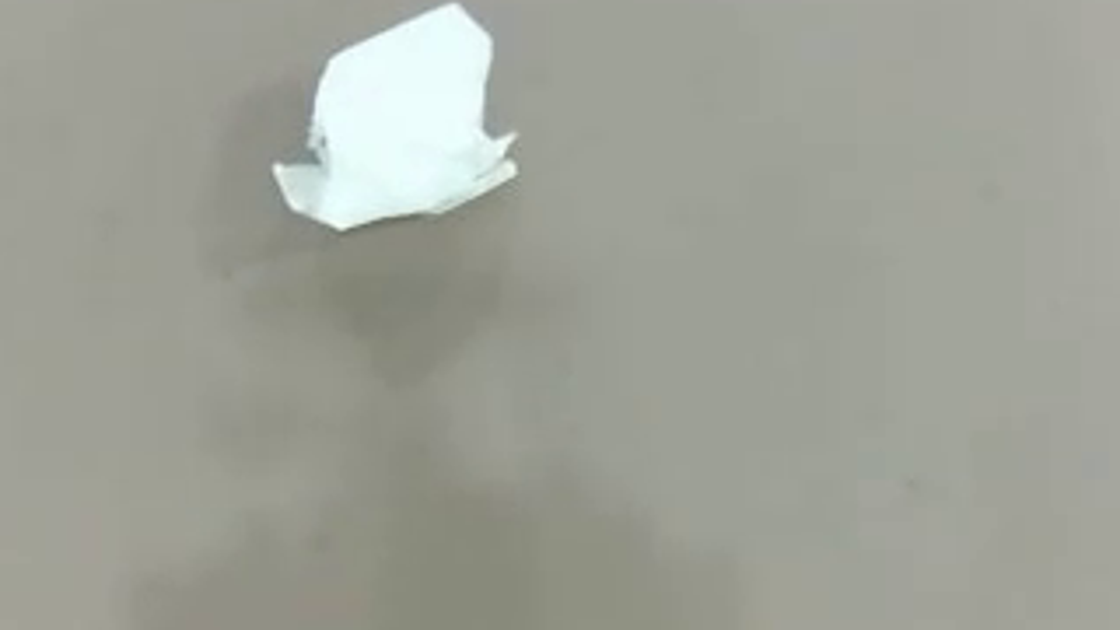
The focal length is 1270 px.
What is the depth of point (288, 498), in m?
0.33
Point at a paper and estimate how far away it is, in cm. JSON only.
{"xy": [400, 148], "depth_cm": 30.1}
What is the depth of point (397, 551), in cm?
33.4
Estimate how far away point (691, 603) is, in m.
0.34
